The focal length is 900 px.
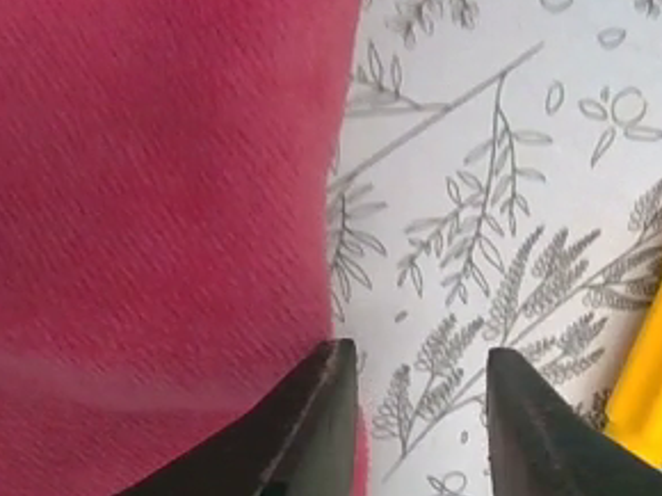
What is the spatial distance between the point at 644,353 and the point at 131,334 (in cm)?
11.5

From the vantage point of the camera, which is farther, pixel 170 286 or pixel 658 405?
pixel 658 405

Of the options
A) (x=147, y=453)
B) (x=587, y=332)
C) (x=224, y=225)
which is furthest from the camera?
(x=587, y=332)

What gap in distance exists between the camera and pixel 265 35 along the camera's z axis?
0.154 metres

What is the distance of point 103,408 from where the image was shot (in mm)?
176

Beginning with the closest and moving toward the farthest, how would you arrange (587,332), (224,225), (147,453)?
(224,225)
(147,453)
(587,332)

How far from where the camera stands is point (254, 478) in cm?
8.9

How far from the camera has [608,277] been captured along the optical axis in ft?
0.670

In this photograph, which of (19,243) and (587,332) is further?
(587,332)

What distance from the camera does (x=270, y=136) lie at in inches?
5.99

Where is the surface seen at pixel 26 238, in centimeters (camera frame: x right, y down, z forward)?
(-5.2, -0.2, 16.0)

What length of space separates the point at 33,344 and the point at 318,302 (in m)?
0.049

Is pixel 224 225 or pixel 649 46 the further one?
pixel 649 46

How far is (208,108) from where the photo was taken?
15.3 cm

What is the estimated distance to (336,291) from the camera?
198 millimetres

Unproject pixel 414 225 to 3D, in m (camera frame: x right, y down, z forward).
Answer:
(0.019, -0.005, 0.196)

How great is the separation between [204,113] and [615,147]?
9.5 centimetres

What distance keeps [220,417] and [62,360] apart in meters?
0.031

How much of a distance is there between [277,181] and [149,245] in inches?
0.95

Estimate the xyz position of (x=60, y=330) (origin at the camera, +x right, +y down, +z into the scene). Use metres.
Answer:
(-0.045, 0.014, 0.157)

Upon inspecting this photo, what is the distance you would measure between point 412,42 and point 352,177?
1.21 inches

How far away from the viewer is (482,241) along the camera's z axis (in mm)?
199

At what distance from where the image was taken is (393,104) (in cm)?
18.9
